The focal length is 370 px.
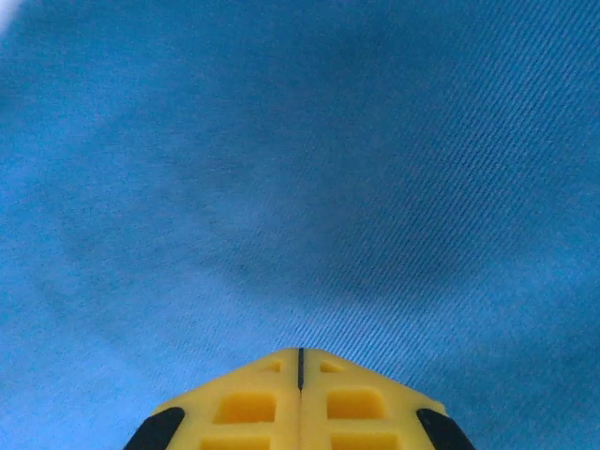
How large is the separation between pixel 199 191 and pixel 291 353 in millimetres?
59

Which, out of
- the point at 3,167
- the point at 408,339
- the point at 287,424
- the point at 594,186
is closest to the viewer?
the point at 287,424

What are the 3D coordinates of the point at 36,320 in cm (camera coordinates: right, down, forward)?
(-10.8, 3.7, 14.9)

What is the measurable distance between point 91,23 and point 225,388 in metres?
0.116

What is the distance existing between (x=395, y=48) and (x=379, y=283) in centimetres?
6.3

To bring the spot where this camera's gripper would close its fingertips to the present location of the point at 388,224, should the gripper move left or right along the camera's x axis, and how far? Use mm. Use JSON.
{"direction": "right", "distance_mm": 24}

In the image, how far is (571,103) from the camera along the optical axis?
0.084 metres

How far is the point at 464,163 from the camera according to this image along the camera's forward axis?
93 mm

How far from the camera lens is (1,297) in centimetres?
15.2

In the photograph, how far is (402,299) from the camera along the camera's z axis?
10.6 centimetres

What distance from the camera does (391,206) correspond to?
101 millimetres

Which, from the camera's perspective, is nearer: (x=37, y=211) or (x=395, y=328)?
(x=395, y=328)

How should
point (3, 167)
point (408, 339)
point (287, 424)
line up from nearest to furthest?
point (287, 424)
point (408, 339)
point (3, 167)

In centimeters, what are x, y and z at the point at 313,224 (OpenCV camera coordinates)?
(0.4, -0.1, 10.8)

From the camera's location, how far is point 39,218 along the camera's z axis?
137mm

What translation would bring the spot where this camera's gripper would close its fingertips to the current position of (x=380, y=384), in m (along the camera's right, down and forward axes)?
(0.015, -0.005, -0.022)

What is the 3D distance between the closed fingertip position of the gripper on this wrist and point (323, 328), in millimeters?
22

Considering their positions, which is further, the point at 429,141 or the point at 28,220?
the point at 28,220

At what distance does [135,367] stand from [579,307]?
145mm

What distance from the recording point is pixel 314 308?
113mm

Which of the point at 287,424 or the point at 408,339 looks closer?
the point at 287,424

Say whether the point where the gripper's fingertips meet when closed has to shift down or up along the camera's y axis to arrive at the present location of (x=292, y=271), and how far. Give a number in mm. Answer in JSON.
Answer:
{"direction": "up", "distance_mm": 22}

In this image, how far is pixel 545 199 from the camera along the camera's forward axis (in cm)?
9.0

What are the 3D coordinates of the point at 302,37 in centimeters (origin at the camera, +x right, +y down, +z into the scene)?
(0.1, -5.1, 9.7)

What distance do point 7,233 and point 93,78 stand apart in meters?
0.075

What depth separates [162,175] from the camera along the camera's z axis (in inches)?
4.66

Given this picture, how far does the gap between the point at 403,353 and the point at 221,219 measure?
0.068 metres
